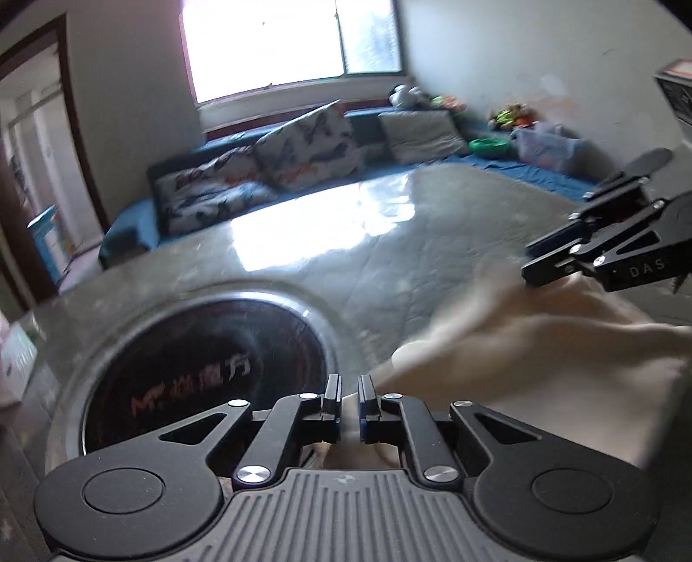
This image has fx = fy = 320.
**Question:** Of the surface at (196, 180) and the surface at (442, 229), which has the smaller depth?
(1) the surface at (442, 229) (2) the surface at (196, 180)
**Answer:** (1)

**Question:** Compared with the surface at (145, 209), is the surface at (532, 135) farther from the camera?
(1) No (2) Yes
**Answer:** (2)

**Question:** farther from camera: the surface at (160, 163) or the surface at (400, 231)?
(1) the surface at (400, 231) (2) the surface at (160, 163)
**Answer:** (2)

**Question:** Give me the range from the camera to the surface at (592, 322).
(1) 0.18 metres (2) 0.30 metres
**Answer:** (1)

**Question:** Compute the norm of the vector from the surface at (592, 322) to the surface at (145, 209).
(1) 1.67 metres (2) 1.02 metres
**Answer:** (1)

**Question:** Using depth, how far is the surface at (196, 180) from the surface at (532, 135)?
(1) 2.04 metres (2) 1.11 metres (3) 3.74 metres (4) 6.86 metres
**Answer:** (1)

